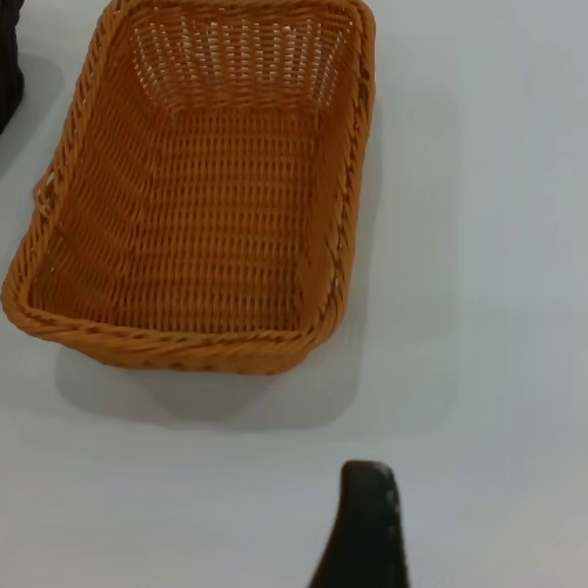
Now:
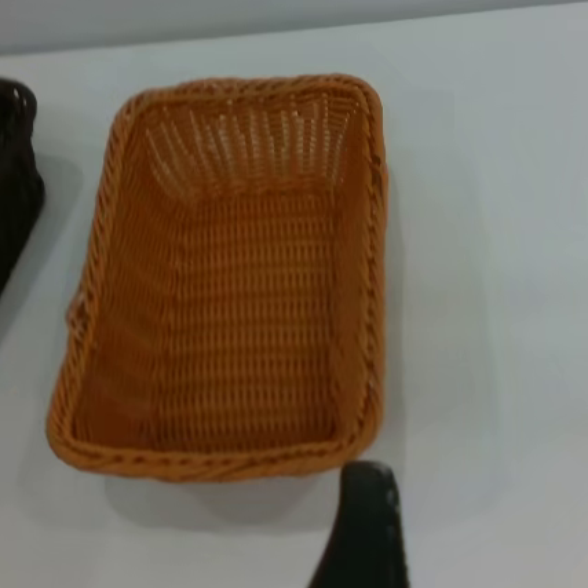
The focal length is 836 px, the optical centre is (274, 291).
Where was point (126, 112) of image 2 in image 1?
[115, 7]
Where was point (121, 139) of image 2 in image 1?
[108, 32]
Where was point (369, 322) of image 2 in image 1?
[342, 225]
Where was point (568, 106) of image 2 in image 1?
[557, 58]
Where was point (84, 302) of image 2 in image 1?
[54, 182]
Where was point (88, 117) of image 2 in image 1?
[77, 22]
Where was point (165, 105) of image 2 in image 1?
[157, 4]
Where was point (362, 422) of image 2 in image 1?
[324, 315]
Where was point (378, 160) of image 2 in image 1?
[366, 75]
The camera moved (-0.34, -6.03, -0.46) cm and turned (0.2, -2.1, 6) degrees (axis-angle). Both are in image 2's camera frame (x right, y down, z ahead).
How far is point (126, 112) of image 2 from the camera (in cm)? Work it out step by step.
Same point in image 1: (115, 7)
Lens distortion: small
Without the rotation = (115, 7) rotated by (-0.2, 2.1, -6) degrees = (118, 29)
Shift in y = 29 − 112 = -83 px
Pixels from centre = 29 − 291 = -262 px
Depth = (focal length × move down − pixels from centre × move ahead) / shift = (836 × (-6.03) − (-262) × (-0.46)) / (-83) = (-5041.08 − 120.52) / (-83) = -5161.6 / (-83) = 62.2 cm
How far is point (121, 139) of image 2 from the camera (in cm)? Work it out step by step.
Same point in image 1: (108, 32)
Lens distortion: small
Without the rotation = (108, 32) rotated by (-0.2, 2.1, -6) degrees = (114, 54)
Shift in y = 54 − 139 = -85 px
Pixels from centre = 54 − 291 = -237 px
Depth = (focal length × move down − pixels from centre × move ahead) / shift = (836 × (-6.03) − (-237) × (-0.46)) / (-85) = (-5041.08 − 109.02) / (-85) = -5150.1 / (-85) = 60.6 cm
